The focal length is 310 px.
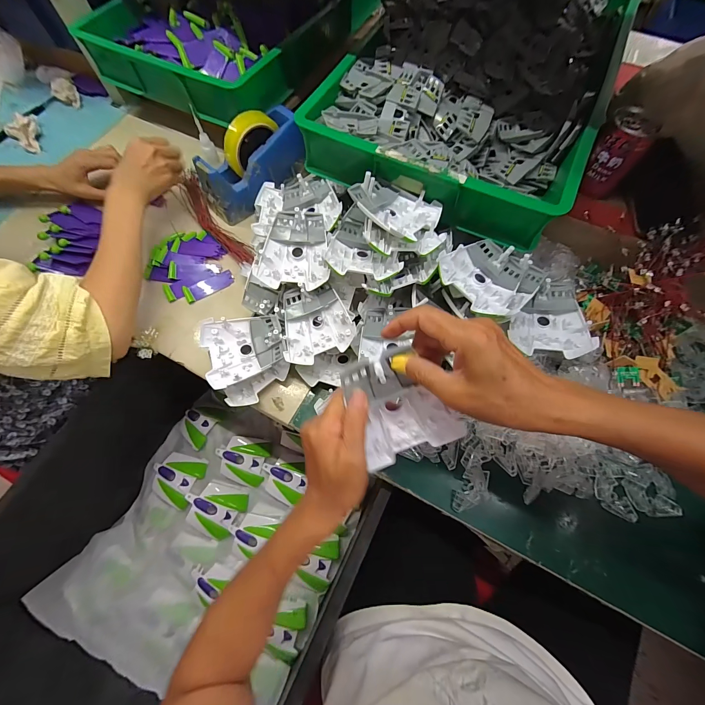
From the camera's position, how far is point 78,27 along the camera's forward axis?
545mm

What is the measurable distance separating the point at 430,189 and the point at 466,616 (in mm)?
583

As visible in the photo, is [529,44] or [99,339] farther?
[529,44]

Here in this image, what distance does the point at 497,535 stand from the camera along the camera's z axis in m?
0.389

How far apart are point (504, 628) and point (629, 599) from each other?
16.1cm

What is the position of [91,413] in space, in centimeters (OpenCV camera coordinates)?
(-44.4, 10.4, 53.4)

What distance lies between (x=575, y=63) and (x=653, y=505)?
637 millimetres

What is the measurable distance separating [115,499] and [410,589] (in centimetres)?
58.7

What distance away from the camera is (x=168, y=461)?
25.35 inches

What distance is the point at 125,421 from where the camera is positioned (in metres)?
0.603

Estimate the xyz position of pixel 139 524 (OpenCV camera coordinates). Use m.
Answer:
(-0.425, 0.344, 0.627)

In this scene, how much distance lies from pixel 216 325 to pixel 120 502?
0.488 meters

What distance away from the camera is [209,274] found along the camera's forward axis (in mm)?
514

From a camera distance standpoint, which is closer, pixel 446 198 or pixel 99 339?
pixel 99 339

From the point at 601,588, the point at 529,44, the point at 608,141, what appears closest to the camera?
the point at 601,588

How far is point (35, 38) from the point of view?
0.645 m

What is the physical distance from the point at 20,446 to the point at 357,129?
2.297 ft

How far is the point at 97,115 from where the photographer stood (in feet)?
2.252

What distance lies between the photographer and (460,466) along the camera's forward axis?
40.4 centimetres

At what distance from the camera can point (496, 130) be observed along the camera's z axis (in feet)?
1.487

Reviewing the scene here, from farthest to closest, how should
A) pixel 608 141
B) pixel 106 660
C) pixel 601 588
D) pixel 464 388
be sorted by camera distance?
pixel 106 660
pixel 608 141
pixel 601 588
pixel 464 388

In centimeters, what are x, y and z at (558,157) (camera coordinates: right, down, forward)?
(28.6, -27.1, 43.4)

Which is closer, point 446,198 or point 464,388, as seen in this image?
point 464,388
